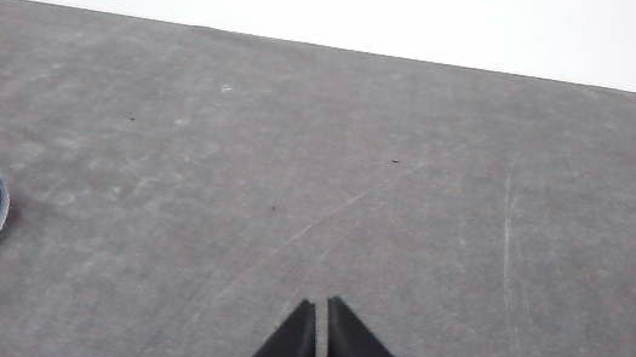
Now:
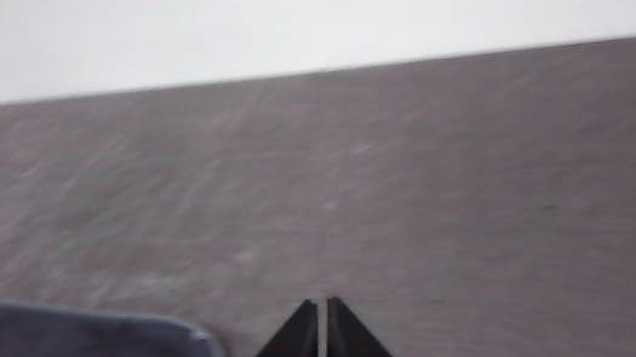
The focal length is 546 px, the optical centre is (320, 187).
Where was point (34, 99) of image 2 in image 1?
out of view
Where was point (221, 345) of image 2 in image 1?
[9, 205]
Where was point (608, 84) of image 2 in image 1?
[462, 94]
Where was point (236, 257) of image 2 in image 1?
[57, 141]
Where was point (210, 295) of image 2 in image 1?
[12, 166]
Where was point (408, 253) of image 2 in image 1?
[255, 170]
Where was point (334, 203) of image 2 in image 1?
[186, 121]
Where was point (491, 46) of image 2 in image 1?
[367, 46]
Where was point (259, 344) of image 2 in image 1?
[61, 214]
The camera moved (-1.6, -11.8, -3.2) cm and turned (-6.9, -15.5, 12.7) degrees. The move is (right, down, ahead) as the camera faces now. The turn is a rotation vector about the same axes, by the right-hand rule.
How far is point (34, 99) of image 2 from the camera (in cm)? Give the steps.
Same point in image 1: out of view, so can't triangulate
Depth ≈ 87.9 cm
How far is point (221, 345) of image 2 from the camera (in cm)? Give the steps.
Same point in image 1: (9, 205)
Lens distortion: small
Corrected for the turn = (9, 205) rotated by (6.9, 15.5, -12.7) degrees = (185, 186)
Shift in y = 186 - 345 = -159 px
Pixels from centre = 186 - 187 = -1 px
Depth = (focal length * move down - pixels from centre * move ahead) / shift = (546 * (-11.8) - (-1) * (-3.2)) / (-159) = (-6442.8 - 3.2) / (-159) = -6446 / (-159) = 40.5 cm
